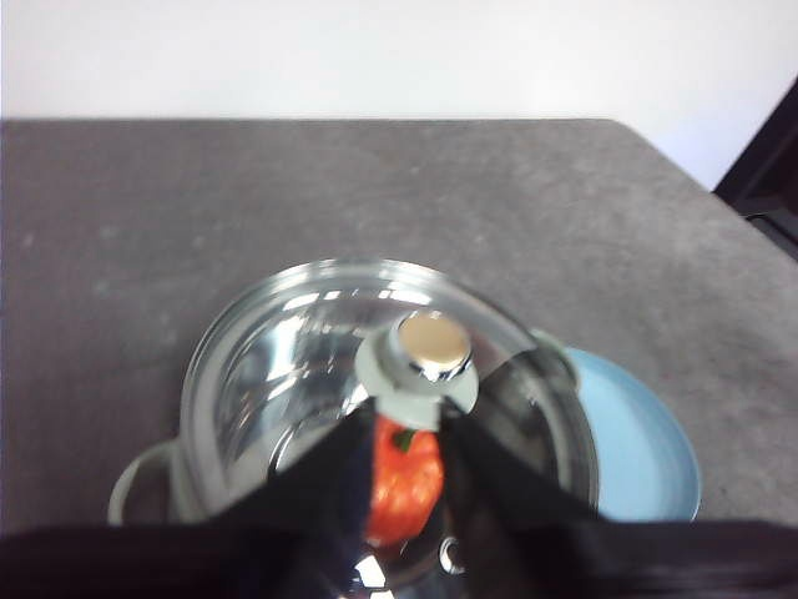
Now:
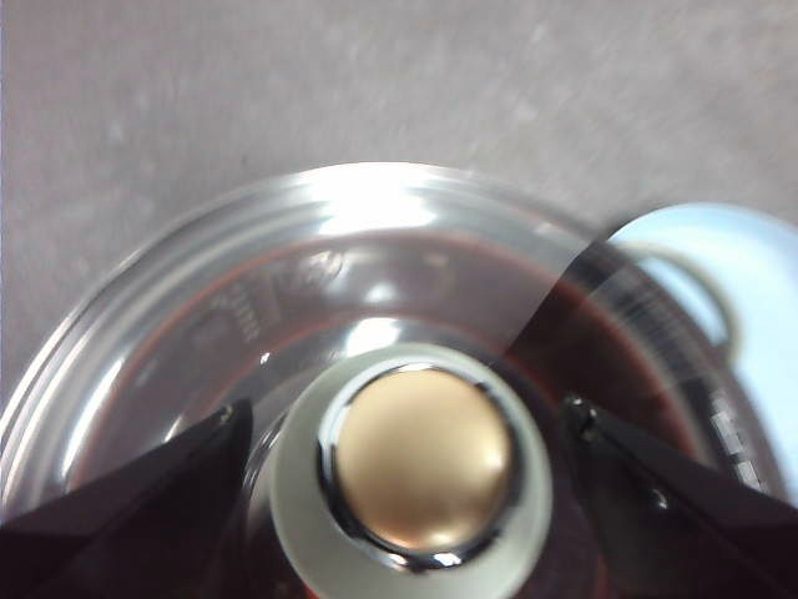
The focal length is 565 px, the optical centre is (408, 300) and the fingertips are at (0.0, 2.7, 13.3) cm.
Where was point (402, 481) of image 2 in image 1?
[428, 343]
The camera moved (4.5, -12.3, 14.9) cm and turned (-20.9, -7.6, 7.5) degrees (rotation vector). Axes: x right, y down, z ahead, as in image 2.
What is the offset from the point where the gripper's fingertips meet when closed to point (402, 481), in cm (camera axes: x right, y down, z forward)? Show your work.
Same point in image 1: (428, 343)
Lens distortion: small
Without the rotation = (428, 343) rotated by (20.9, 7.6, -7.5) degrees = (499, 123)
Parallax in y = 123 − 481 = -358 px
Pixels from centre = 123 − 300 = -177 px
Depth = (focal length × move down − pixels from centre × move ahead) ÷ parallax = (565 × (-12.3) − (-177) × 14.9) ÷ (-358) = (-6949.5 − (-2637.3)) ÷ (-358) = -4312.2 ÷ (-358) = 12.0 cm
Right of the camera = (x − centre x) × depth ÷ focal length = (402 − 408) × 12.0 ÷ 565 = -0.1 cm
Down from the camera = (y − centre y) × depth ÷ focal length = (481 − 300) × 12.0 ÷ 565 = 3.8 cm
Offset = (right, down, depth) − fingertips = (-0.1, 3.8, 12.0) − (0.0, 2.7, 13.3) = (-0.1, 1.1, -1.3) cm
Would the fingertips close on that exact spot? yes
